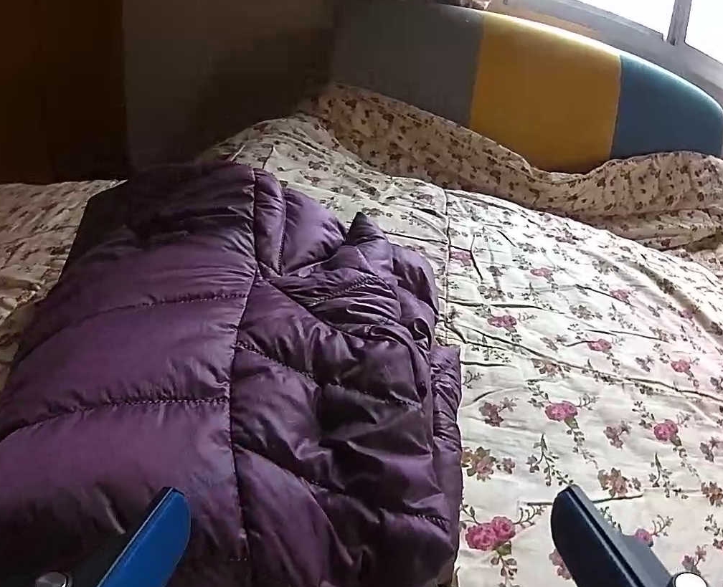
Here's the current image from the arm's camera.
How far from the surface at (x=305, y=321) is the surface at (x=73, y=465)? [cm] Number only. 11.5
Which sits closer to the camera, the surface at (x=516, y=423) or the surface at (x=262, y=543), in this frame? surface at (x=262, y=543)
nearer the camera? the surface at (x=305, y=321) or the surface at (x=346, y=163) surface at (x=305, y=321)
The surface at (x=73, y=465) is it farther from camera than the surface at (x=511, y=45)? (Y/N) N
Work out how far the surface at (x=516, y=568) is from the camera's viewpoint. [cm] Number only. 18.8
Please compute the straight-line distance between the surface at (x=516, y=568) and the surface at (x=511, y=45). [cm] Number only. 113.4
